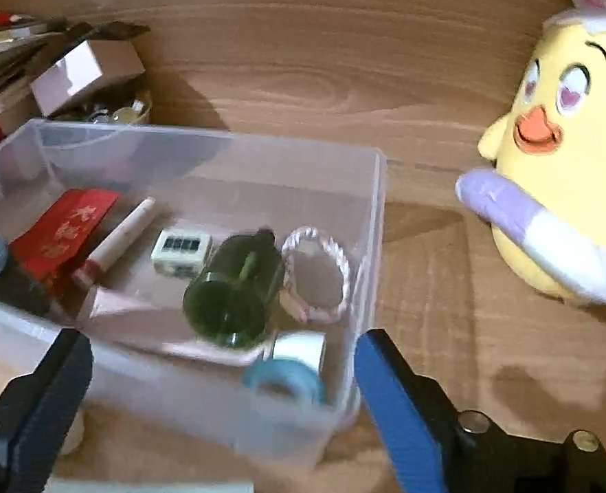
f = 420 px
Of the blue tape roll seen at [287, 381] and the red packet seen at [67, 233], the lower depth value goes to the blue tape roll.
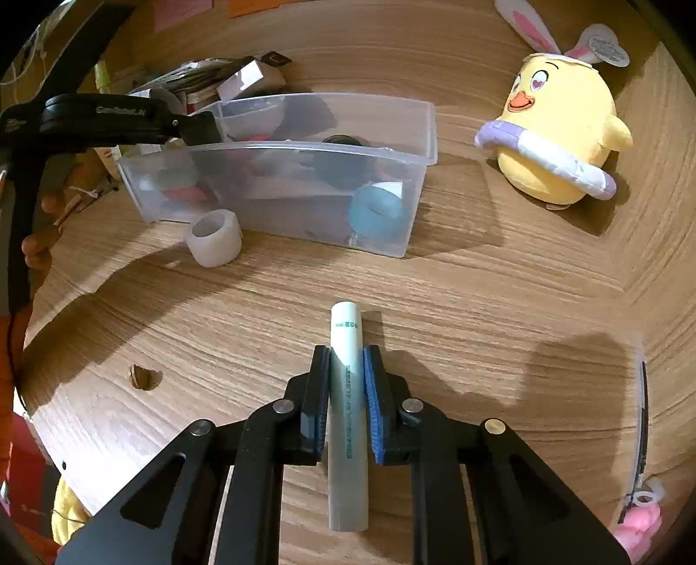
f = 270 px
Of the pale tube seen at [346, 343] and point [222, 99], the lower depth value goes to the pale tube seen at [346, 343].
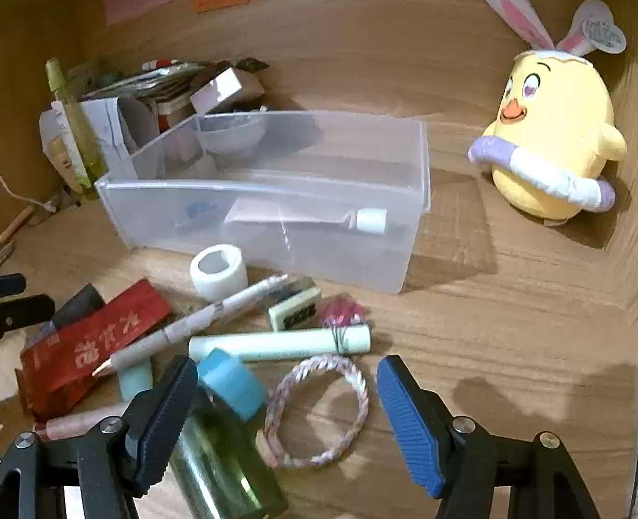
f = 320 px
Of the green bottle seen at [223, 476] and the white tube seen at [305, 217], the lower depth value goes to the green bottle.
